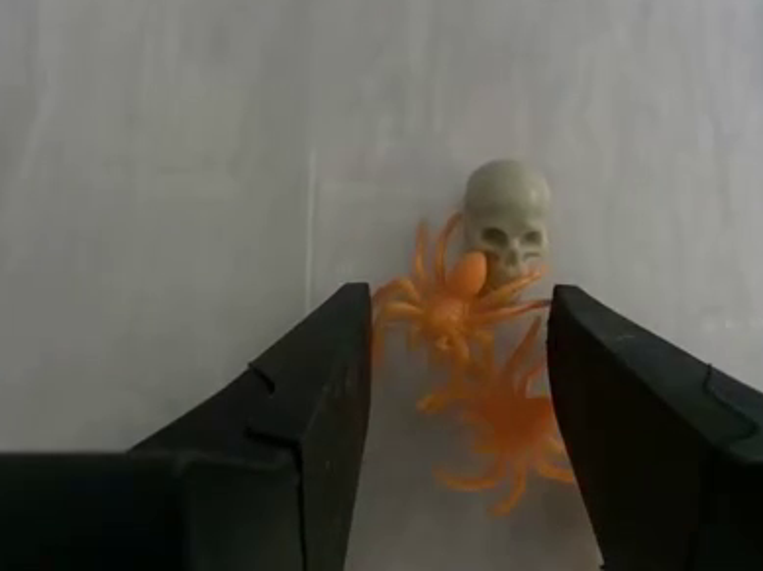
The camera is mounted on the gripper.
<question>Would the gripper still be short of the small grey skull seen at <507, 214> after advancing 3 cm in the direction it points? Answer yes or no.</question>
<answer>No.</answer>
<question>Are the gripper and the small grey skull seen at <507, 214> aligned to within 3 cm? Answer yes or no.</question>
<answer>Yes.</answer>
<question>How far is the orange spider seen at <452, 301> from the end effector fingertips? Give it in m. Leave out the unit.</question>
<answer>0.006</answer>
